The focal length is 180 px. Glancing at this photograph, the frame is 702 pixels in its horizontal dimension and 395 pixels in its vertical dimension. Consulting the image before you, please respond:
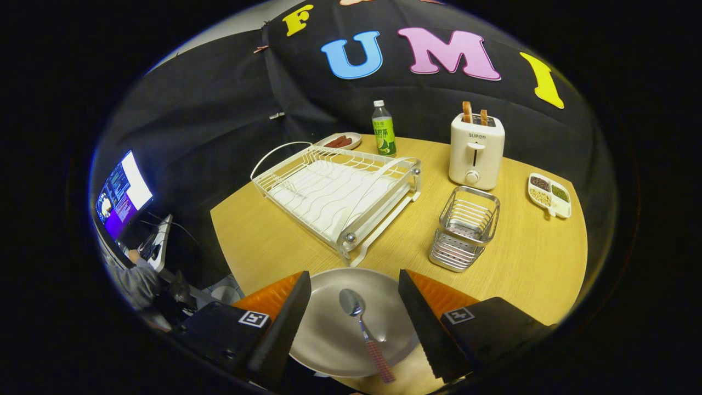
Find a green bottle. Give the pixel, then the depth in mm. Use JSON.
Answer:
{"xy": [384, 128], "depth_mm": 459}

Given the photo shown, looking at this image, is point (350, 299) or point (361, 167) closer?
point (350, 299)

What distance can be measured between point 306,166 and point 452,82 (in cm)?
64.0

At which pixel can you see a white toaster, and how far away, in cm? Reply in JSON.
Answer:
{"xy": [475, 156], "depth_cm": 29.8}

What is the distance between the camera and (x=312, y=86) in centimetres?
73.1

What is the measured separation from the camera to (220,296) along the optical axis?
900mm

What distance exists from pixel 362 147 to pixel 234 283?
4.651 feet

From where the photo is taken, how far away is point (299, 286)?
114 millimetres

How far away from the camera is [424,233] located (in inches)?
11.80

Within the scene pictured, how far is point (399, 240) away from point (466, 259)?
12.5 centimetres

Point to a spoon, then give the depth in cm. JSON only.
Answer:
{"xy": [362, 328], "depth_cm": 18.0}

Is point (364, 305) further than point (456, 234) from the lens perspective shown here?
Yes

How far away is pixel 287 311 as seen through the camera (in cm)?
8.0

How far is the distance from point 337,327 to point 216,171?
3.338ft

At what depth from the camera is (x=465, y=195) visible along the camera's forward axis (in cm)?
34.8

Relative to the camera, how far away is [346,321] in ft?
0.631

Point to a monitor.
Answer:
(123, 195)

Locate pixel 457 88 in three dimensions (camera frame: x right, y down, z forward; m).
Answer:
(0.360, -0.476, 0.428)

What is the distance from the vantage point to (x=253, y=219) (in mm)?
437

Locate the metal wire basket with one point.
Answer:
[465, 227]

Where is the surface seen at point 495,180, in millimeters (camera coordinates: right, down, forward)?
(314, -64, 312)

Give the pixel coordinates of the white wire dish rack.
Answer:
(338,189)

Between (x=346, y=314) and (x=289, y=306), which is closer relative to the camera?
(x=289, y=306)
